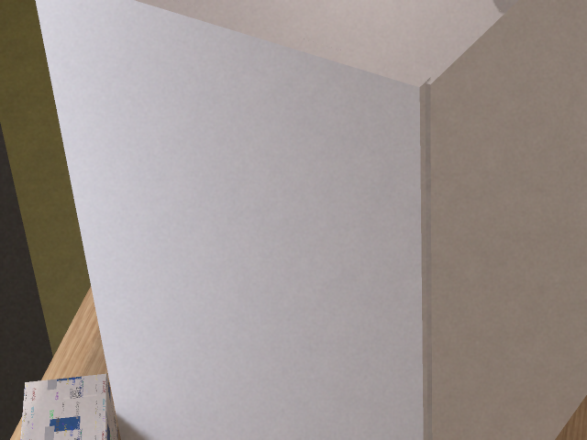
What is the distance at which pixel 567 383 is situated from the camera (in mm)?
1233

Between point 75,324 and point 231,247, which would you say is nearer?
point 231,247

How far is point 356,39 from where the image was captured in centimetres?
86.9

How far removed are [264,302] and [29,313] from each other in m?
1.179

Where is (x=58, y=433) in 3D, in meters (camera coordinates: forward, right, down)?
(1.202, -0.193, 0.175)

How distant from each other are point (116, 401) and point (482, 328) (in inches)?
13.63

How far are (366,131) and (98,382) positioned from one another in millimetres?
472

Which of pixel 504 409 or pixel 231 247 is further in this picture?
pixel 504 409

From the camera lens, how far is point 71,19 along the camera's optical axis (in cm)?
96.9

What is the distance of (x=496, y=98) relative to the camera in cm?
91.3

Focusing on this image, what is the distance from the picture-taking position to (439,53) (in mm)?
852

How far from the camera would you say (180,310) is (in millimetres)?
1084

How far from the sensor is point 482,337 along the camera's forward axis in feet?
3.368

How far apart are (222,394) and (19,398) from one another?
1.082m

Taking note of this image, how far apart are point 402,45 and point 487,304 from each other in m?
0.233

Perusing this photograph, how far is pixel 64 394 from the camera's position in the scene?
1.237m

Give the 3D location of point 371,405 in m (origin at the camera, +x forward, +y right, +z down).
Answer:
(1.013, 0.054, 0.128)

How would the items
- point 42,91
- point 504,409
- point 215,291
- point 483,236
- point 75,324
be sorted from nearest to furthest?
point 483,236 < point 215,291 < point 504,409 < point 75,324 < point 42,91

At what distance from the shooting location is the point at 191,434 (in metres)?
1.172

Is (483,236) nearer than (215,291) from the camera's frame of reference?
Yes

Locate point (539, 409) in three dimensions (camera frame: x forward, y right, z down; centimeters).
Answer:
(119.0, 20.0, 15.4)

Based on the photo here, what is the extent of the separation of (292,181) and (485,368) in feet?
0.739

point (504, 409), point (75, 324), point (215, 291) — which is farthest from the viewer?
point (75, 324)
